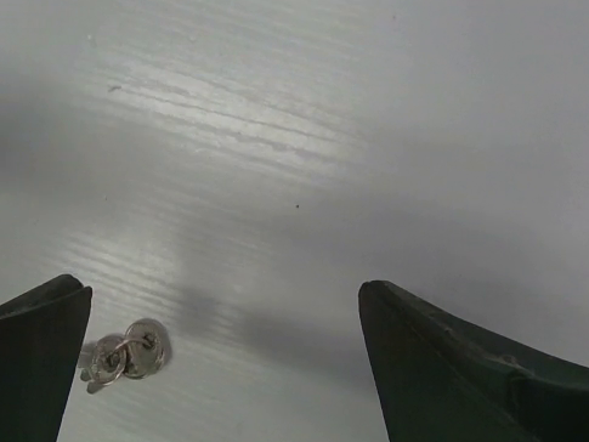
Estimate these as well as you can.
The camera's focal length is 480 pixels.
In reality, the small silvery key at x=126, y=352 is 2 cm wide.
The small silvery key at x=126, y=352 is at a depth of 20 cm.
